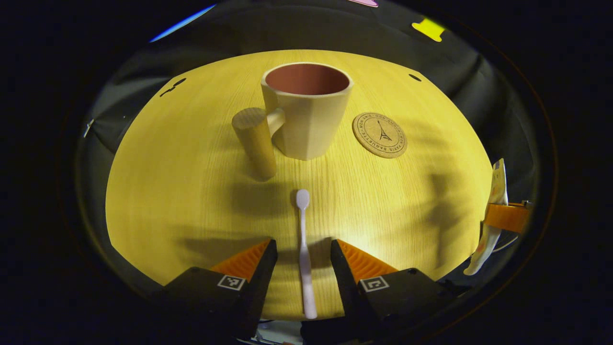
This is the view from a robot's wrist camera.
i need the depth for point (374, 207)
161 millimetres or so.
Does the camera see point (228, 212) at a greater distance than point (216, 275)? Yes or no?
Yes
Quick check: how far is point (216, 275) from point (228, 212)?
They're about 95 millimetres apart.
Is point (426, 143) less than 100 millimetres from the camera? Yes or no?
No
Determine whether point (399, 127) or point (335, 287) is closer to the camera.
Point (335, 287) is nearer.
